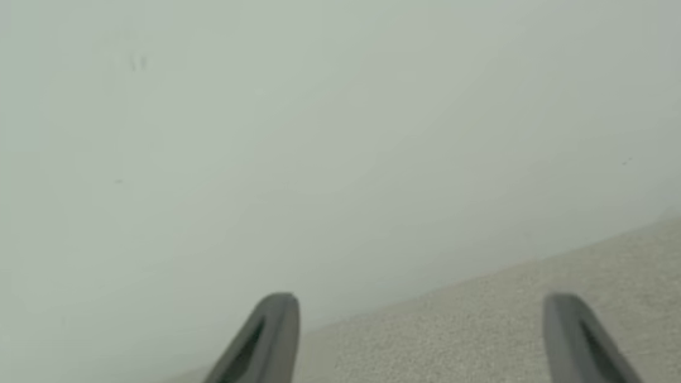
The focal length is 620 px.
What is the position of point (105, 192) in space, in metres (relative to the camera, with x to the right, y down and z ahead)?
(-0.255, 0.003, 0.708)

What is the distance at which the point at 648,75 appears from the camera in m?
0.518

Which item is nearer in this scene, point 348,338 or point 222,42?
point 348,338

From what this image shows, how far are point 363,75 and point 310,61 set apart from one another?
0.165 feet

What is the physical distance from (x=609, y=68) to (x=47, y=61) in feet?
1.759

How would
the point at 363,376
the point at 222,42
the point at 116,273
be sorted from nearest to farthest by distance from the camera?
1. the point at 363,376
2. the point at 222,42
3. the point at 116,273

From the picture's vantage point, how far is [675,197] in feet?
1.809

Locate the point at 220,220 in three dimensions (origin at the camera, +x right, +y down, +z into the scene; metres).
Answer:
(-0.129, 0.032, 0.686)

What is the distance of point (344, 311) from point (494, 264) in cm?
18.1

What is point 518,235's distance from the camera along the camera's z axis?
605 mm

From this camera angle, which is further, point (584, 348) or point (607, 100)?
point (607, 100)

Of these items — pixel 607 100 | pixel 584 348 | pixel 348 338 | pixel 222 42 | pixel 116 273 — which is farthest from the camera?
pixel 116 273

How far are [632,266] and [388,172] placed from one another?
0.954ft

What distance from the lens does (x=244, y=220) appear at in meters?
0.678

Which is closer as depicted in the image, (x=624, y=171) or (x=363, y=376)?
(x=363, y=376)

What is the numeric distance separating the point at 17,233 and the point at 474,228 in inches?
21.10

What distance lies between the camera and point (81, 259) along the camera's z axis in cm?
75.9

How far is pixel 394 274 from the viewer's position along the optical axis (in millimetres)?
658

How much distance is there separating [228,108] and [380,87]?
0.505 feet

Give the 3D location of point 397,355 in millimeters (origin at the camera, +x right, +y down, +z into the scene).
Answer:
(37, 108, 398)

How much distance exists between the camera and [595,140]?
1.804ft

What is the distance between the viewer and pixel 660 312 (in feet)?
1.002

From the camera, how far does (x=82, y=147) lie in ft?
2.264
